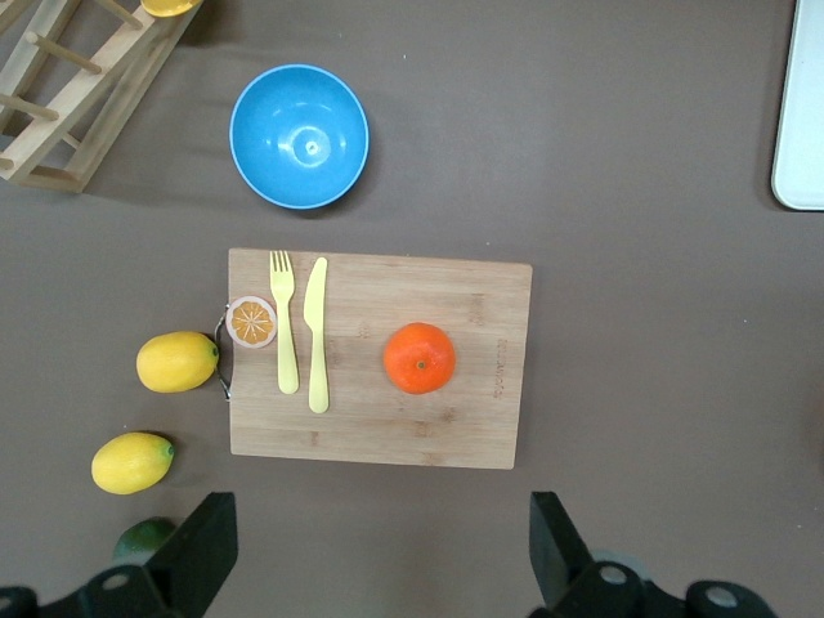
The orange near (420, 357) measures 2.9 inches across.
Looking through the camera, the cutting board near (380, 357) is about 21.9 inches away.
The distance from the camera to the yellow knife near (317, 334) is 21.6 inches.
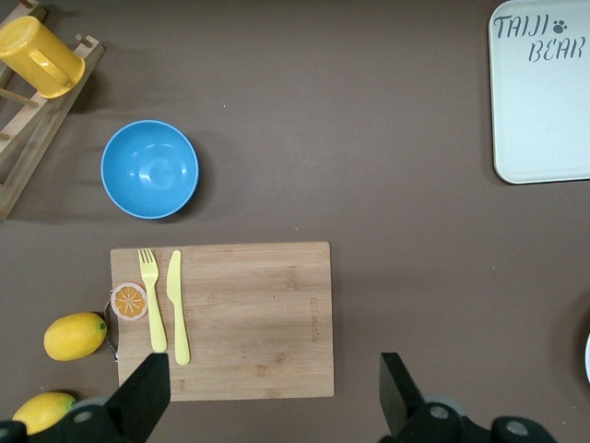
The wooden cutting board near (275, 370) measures 9.9 inches across.
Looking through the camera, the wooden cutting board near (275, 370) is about 21.3 inches away.
